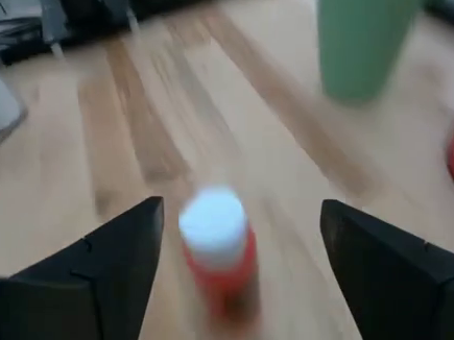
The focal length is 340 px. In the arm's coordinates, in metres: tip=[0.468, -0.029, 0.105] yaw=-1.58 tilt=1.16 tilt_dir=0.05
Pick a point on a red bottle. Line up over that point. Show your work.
Red bottle: at (219, 246)
Spot straight below the gripper: (261, 338)
Error right in the picture ≈ -0.011 m
Error up in the picture ≈ 0.003 m
Picture right, in the arm's axes = (cos(yaw), sin(yaw)) = (cos(-1.58), sin(-1.58)) = (-0.009, -1.000)
Picture up, in the arm's axes = (-sin(yaw), cos(yaw)) = (1.000, -0.009)
Move = error right * picture right + error up * picture up = -0.011 * (-0.009, -1.000) + 0.003 * (1.000, -0.009) = (0.003, 0.011) m
New position = tip + move = (0.468, -0.029) + (0.003, 0.011) = (0.471, -0.018) m
Length of the move = sqrt(0.003^2 + 0.011^2) = 0.011 m
Lined up before the move (within 0.02 m)? 0.011 < 0.02, so yes
